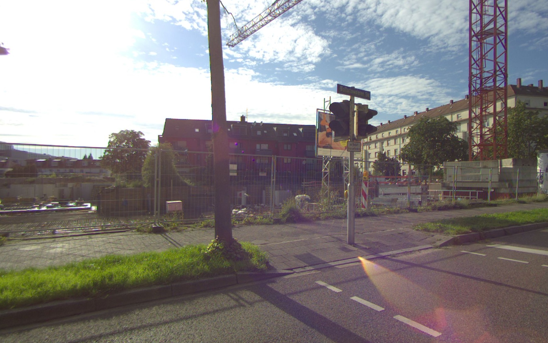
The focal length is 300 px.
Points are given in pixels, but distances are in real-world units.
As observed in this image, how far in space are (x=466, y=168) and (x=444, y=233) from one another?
2036 centimetres

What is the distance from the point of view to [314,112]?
13642mm

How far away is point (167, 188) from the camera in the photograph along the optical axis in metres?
41.2

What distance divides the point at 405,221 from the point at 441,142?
128ft

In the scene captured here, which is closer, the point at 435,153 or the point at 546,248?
the point at 546,248

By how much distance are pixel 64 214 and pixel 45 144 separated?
31.2m

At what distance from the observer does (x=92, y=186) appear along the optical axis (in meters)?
54.6

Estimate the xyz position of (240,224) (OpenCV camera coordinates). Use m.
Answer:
(-0.94, 1.43, 8.54)

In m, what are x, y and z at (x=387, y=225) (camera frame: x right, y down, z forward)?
(3.26, 1.49, 8.76)

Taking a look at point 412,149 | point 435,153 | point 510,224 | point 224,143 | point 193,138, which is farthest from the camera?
point 193,138

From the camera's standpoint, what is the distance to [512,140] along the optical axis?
3184 cm

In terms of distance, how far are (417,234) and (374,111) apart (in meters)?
3.33

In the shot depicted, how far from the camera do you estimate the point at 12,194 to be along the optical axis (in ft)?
172

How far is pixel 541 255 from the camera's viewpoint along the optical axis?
6151 millimetres

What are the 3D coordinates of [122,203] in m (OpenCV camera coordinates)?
(-19.11, 3.83, 38.25)

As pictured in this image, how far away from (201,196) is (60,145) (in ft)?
124

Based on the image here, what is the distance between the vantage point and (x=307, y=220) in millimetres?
9463

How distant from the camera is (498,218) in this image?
10.1 metres

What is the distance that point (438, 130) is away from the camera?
42003 millimetres

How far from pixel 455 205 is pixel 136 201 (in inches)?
1424

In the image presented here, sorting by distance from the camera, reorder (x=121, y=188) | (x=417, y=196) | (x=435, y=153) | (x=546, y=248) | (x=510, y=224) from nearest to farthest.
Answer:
(x=546, y=248)
(x=510, y=224)
(x=417, y=196)
(x=121, y=188)
(x=435, y=153)

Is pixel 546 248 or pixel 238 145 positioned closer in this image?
pixel 546 248
